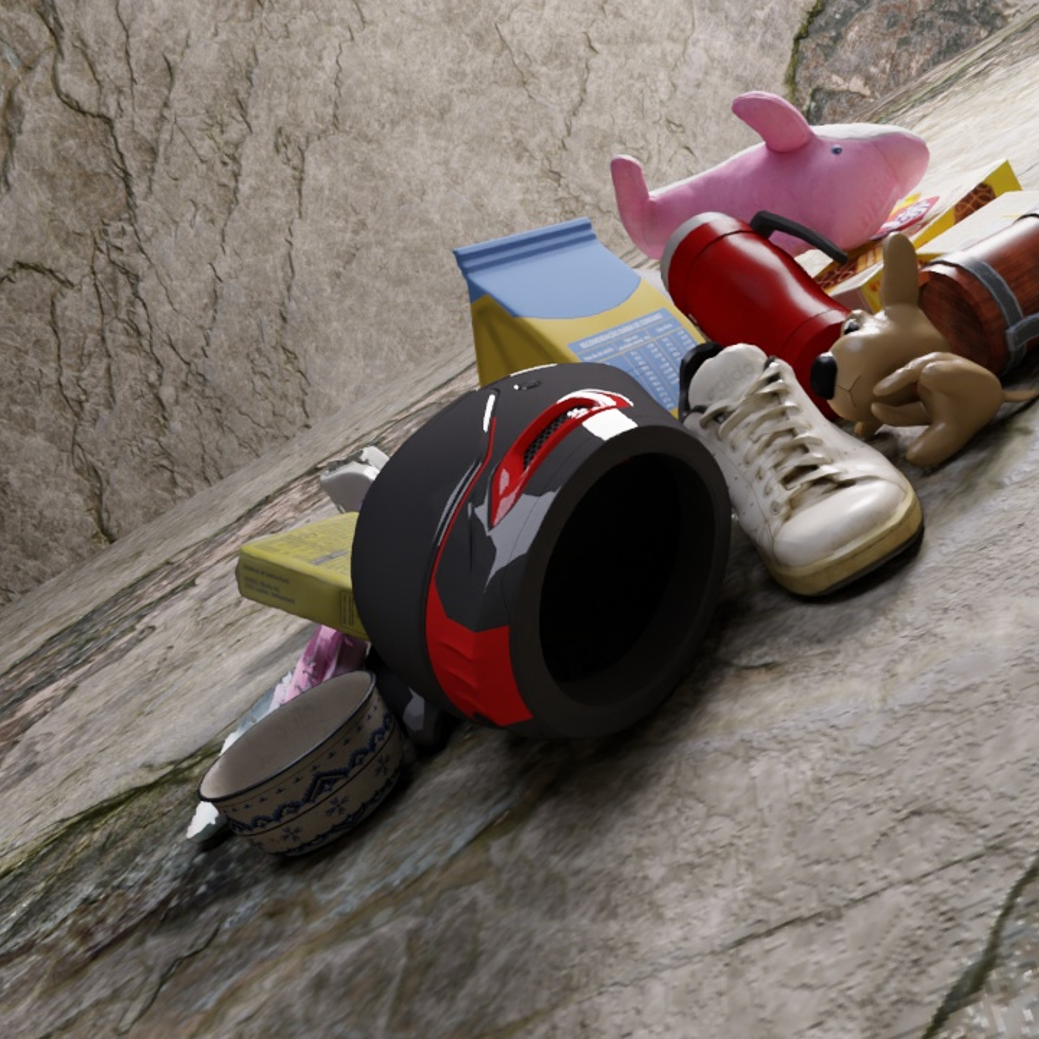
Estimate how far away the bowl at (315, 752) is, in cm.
74.5
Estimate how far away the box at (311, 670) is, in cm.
91.0
